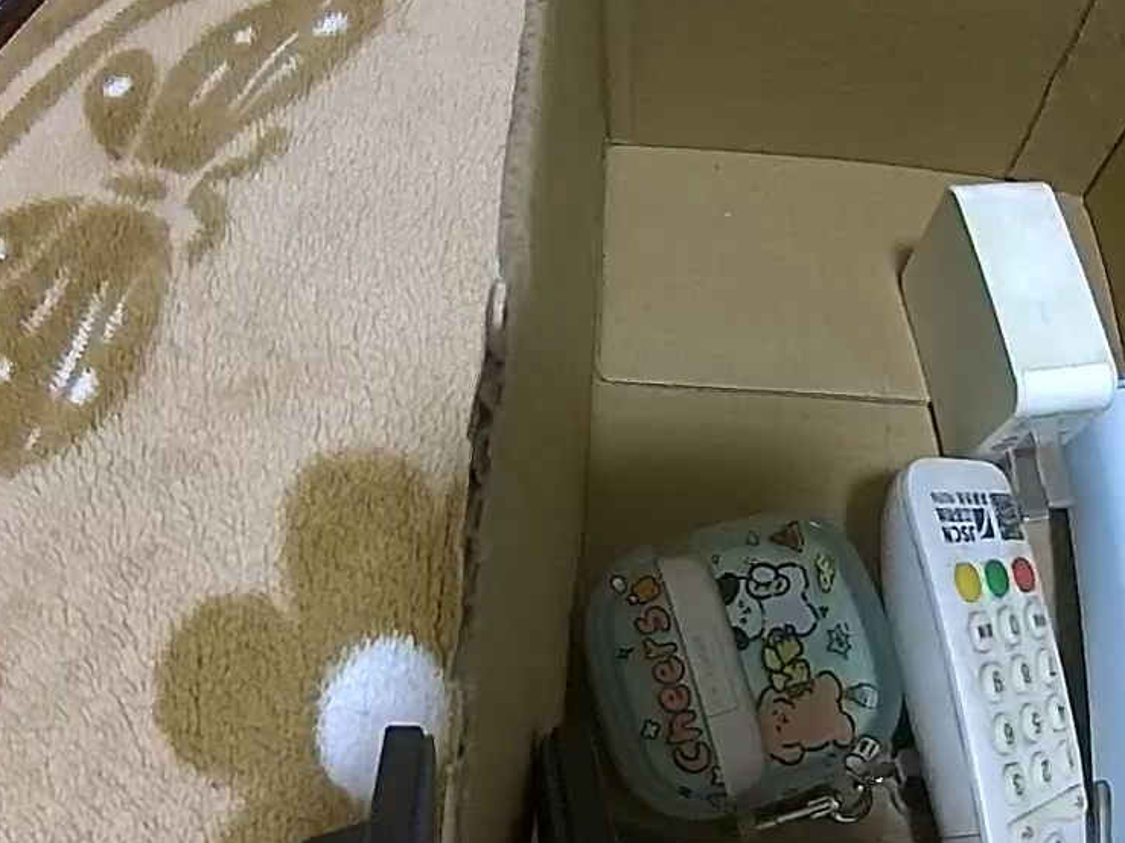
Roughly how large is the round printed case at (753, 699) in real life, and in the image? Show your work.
Actual size ≈ 5.1 cm
Edges: (702, 530), (784, 803)
Size in the image = sqrt((784 - 702)^2 + (803 - 530)^2) = 285 px
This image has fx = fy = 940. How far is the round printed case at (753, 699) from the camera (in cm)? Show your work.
Distance = focal length * actual size / size in the image = 940 * 5.1 / 285 = 16.8 cm
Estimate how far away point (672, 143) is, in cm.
22.1
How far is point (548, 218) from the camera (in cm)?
11.5
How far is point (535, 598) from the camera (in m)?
0.120
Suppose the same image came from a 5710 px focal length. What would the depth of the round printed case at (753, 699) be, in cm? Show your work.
Distance = focal length * actual size / size in the image = 5710 * 5.1 / 285 = 102.2 cm
